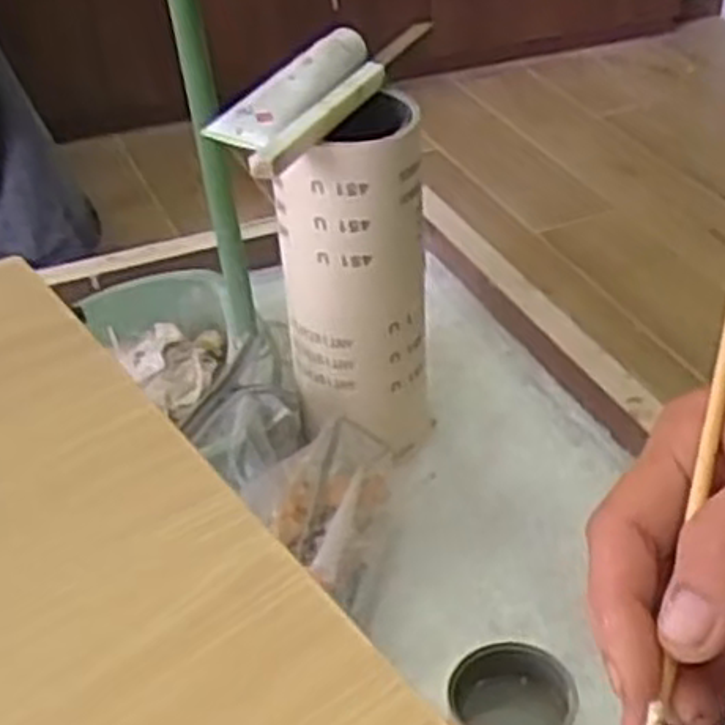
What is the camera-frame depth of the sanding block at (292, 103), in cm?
74.4
